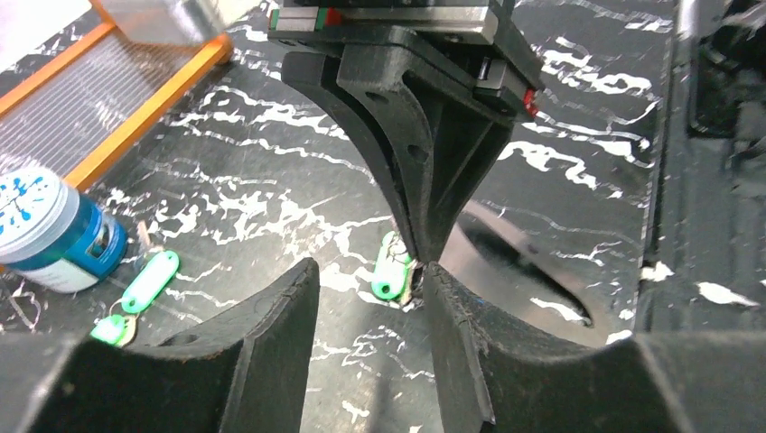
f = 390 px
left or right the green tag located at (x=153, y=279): Left.
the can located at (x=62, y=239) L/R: Left.
